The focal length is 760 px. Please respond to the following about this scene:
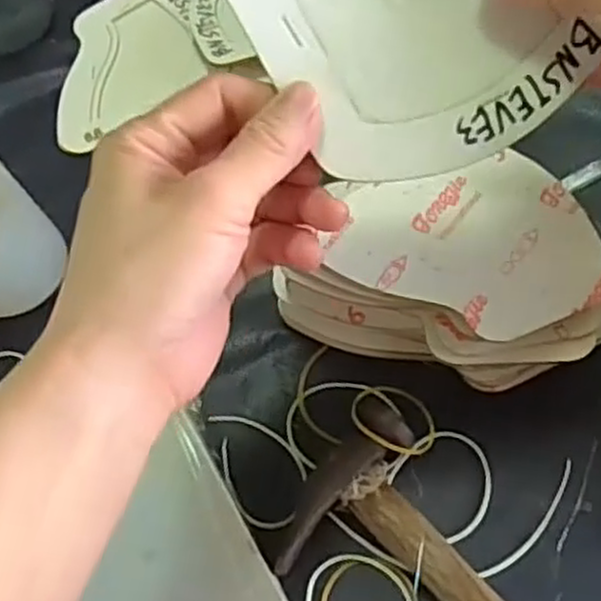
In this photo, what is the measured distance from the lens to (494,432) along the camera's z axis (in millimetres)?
383

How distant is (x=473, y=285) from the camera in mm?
350

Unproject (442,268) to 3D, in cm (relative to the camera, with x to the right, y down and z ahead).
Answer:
(6.8, -1.6, 35.6)

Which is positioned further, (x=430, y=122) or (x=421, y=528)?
(x=421, y=528)

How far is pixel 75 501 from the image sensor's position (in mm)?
227

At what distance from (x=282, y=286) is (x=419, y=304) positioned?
8.0 centimetres

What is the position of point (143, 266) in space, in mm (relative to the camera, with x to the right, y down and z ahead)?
(-45, -10, 224)

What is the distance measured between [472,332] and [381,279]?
0.050 m

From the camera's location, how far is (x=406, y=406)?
1.282ft

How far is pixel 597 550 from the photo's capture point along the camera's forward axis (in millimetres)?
350

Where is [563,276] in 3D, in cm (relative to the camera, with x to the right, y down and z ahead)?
(12.4, -1.1, 34.7)

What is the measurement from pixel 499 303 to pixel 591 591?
0.138m

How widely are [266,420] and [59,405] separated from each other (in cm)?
19.4

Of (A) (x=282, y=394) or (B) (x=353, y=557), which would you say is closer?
(B) (x=353, y=557)

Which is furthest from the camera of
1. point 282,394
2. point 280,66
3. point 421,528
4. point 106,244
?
point 282,394

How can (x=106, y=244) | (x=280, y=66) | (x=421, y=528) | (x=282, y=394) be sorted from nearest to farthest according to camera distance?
(x=106, y=244)
(x=280, y=66)
(x=421, y=528)
(x=282, y=394)

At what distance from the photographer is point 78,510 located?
0.228 m

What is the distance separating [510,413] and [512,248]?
89 mm

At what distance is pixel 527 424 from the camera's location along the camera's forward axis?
1.260 feet

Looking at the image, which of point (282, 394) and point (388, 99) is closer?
point (388, 99)

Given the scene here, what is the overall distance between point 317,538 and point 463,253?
0.504 ft

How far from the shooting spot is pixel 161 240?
226mm

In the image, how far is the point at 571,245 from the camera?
354 mm
